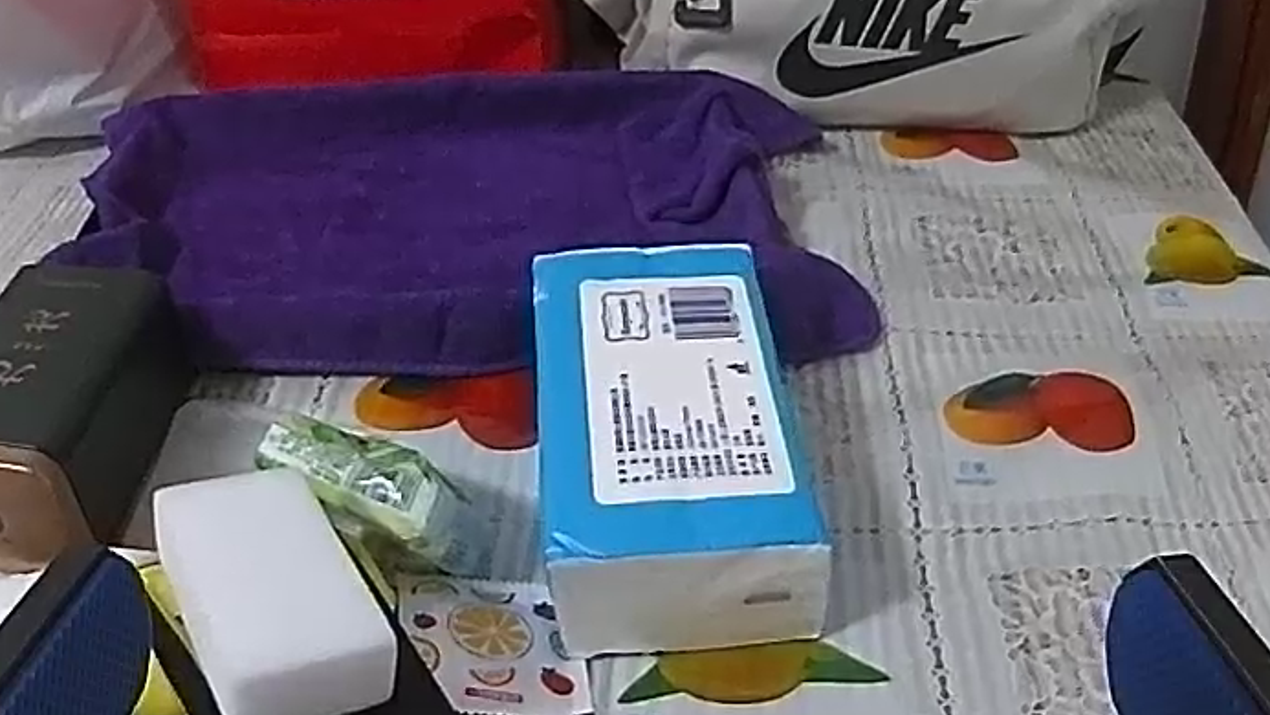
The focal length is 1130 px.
Query: If something were placed exactly halfway between the white sponge block seen at (x=286, y=629) and the blue tissue pack, would it appear to the right of the white sponge block seen at (x=286, y=629)?
Result: yes
Query: Would a gripper entering from the left border of the photo reach the white sponge block seen at (x=286, y=629) sooner than one entering from the right border?
Result: yes
